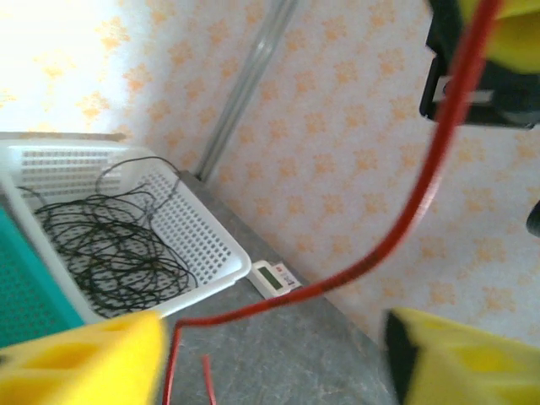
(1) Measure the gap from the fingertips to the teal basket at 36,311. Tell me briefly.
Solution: The gap is 34.7 cm.
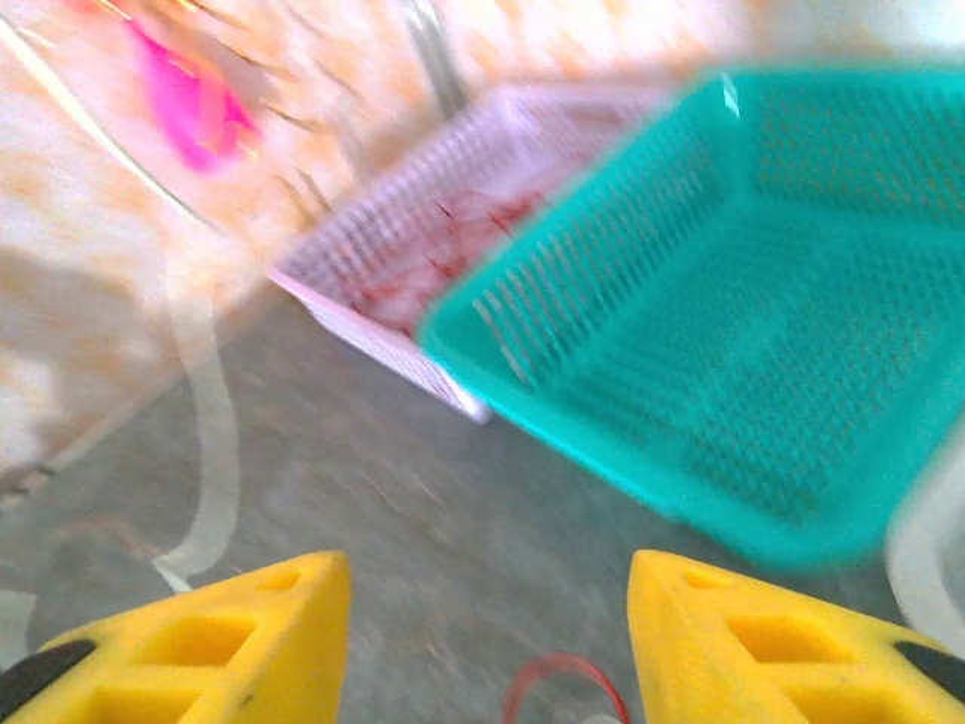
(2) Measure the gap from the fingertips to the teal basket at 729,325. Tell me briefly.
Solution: The gap is 36.9 cm.
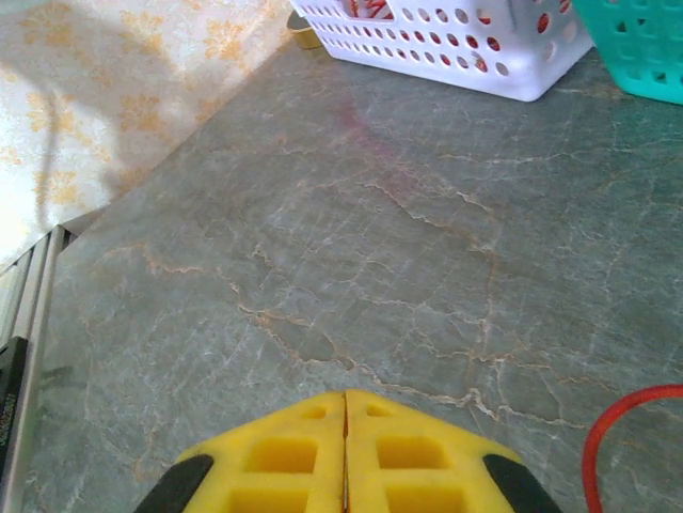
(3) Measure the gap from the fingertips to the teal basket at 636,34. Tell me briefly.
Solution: The gap is 16.8 cm.
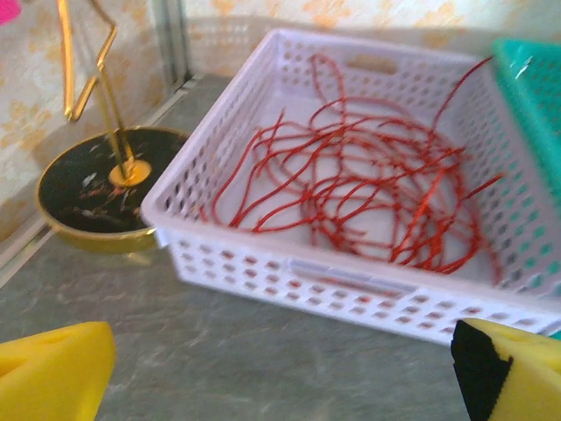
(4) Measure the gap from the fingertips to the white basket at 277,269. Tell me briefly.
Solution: The gap is 11.2 cm.
